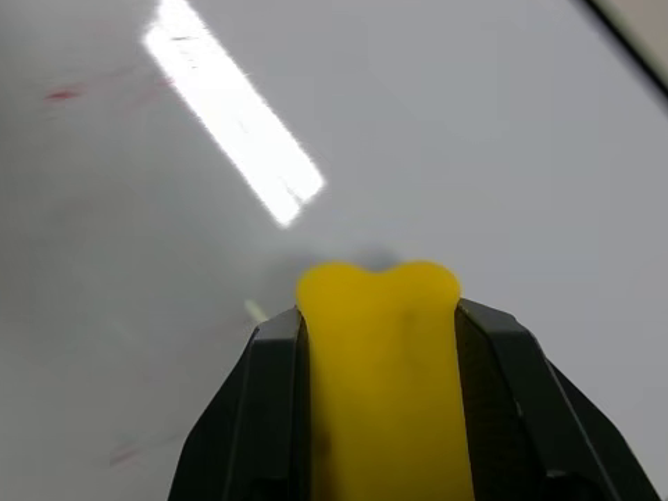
1. Distance of the yellow eraser at (x=385, y=400) relative to pixel (x=153, y=221) in inches?
~2.5 inches.
2. I'm trying to tell which is farther from the camera, pixel (x=245, y=71) or pixel (x=320, y=478).
Pixel (x=245, y=71).
3. Between the yellow eraser at (x=385, y=400) and pixel (x=220, y=60), what's closest to the camera?
The yellow eraser at (x=385, y=400).
4. What's the z-distance of pixel (x=368, y=246) from the camera in inches?
~4.8 inches.
